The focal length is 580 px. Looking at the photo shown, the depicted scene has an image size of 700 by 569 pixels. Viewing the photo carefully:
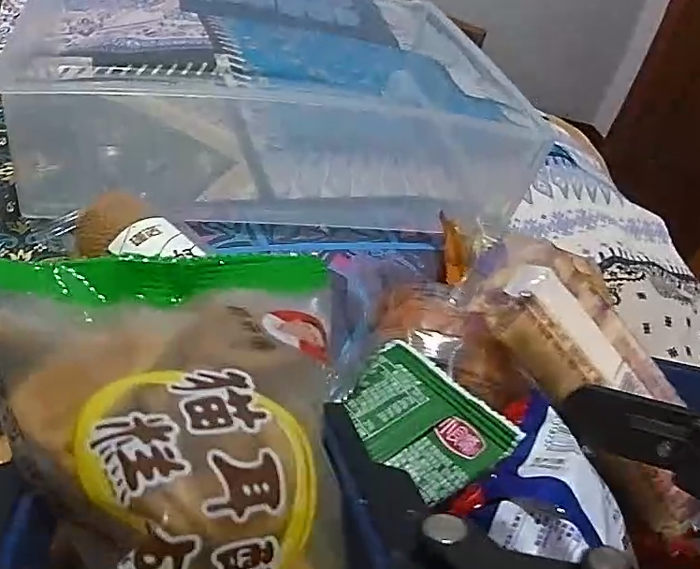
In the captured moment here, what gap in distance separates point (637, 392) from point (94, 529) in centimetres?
17.1

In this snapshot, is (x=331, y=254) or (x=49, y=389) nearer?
(x=49, y=389)

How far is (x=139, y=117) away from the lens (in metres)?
0.203

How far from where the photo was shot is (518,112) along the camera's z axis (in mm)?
285

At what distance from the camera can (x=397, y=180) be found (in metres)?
0.266

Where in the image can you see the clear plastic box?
(268, 107)

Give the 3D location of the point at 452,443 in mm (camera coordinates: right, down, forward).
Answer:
(29, 42, 152)

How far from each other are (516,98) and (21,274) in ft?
0.861

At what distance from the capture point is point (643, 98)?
198.2cm

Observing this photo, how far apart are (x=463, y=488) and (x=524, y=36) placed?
198.6 centimetres

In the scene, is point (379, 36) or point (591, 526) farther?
point (379, 36)

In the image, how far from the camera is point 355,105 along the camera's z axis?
0.756 ft

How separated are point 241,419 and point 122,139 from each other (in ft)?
0.545

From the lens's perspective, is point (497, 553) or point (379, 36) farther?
point (379, 36)

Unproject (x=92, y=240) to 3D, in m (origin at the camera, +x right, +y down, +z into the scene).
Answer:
(-0.093, -0.016, 0.194)

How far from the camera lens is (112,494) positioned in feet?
0.225

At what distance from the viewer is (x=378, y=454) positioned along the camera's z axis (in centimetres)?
15.1

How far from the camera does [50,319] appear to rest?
8.8 centimetres
